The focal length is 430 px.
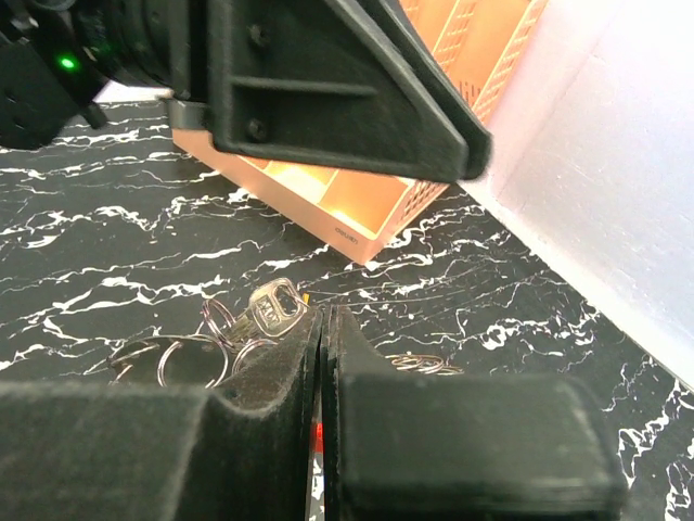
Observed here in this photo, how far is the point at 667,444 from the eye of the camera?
1.387 ft

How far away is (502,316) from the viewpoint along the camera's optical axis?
0.497 m

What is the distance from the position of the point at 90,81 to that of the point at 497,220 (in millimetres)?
568

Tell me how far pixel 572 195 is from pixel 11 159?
2.305ft

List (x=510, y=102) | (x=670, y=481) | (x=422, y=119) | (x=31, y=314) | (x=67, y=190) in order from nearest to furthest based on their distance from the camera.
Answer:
(x=422, y=119) → (x=31, y=314) → (x=670, y=481) → (x=67, y=190) → (x=510, y=102)

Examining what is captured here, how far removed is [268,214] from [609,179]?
0.434 metres

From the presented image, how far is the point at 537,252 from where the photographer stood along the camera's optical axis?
60.9 centimetres

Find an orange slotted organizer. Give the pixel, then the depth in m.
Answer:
(369, 207), 0.527 m

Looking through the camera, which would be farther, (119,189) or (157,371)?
(119,189)

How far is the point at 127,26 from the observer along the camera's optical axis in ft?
0.546

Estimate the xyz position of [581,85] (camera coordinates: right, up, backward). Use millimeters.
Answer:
(300, 230, -542)

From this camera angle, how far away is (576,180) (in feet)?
1.877

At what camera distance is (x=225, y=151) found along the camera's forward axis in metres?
0.144

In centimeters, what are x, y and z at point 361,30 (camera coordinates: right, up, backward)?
(0.4, 6.6, -11.9)

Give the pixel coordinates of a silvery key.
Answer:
[271,307]

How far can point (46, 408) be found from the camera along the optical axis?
0.032 metres

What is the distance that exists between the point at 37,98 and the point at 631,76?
0.582 metres

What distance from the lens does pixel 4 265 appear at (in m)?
0.386

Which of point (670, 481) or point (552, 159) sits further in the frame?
point (552, 159)
